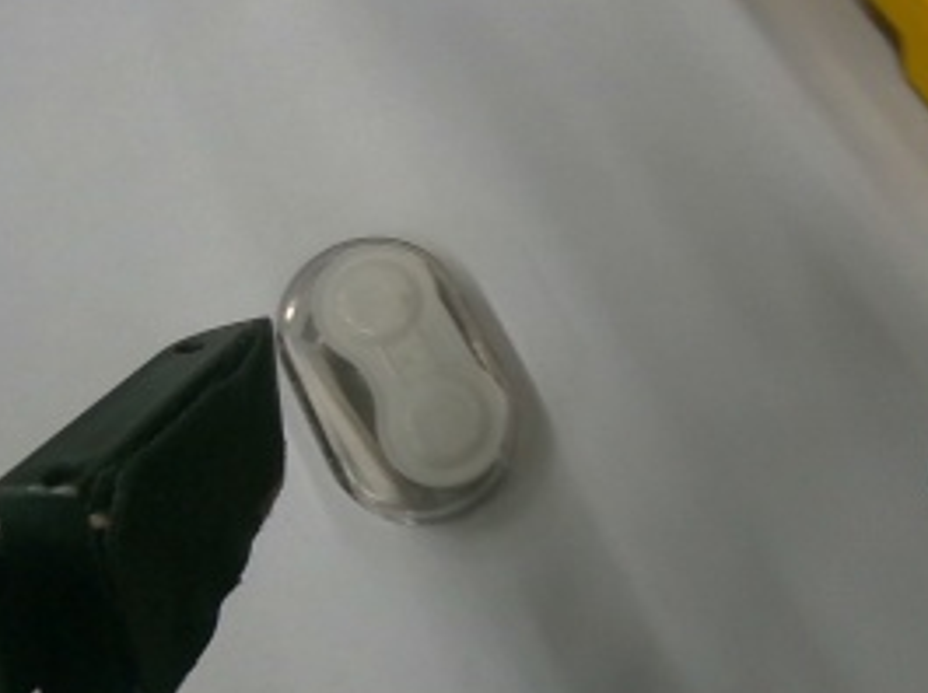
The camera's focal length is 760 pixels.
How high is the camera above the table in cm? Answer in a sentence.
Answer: The lens's height over the table is 17.7 cm.
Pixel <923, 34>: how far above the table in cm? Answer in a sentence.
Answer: Pixel <923, 34> is 1.6 cm above the table.
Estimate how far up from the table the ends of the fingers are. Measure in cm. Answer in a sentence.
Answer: To bring its tips level with the table, the hand must descend 6.8 cm.
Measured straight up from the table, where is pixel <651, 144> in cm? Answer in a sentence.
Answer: Relative to the table, the height of pixel <651, 144> is 0.0 cm.
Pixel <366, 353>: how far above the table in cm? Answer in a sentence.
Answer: Relative to the table, the height of pixel <366, 353> is 1.8 cm.
